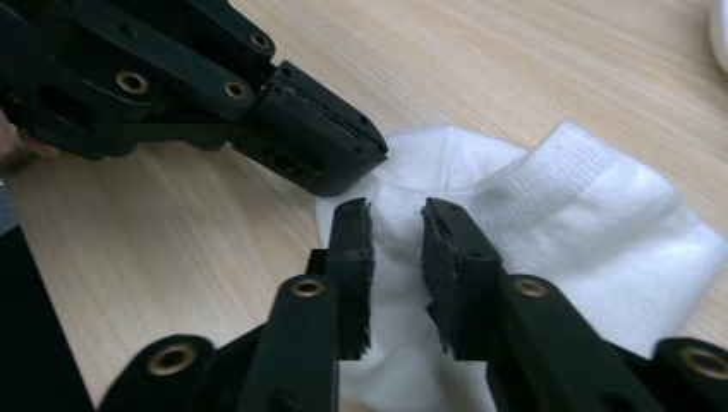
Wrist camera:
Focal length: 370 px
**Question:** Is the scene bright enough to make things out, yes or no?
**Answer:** Yes

**Question:** Does point (x=206, y=95) lie beyond 5 centimeters of the camera?
**Answer:** Yes

**Question:** Depth of point (x=261, y=33) from the viewer, in cm? Number only.
**Answer:** 10.2

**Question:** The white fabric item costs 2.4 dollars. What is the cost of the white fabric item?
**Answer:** The white fabric item costs 2.4 dollars.

**Question:** Compute the depth of the sock at pixel (x=550, y=215) in camera coordinates. Measure in cm. Number only.
**Answer:** 9.6

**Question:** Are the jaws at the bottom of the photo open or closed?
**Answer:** Open, with a gap between them

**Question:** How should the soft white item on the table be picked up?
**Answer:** Pinch a fold of the fabric gently and lift it slowly so it doesn't slip out.

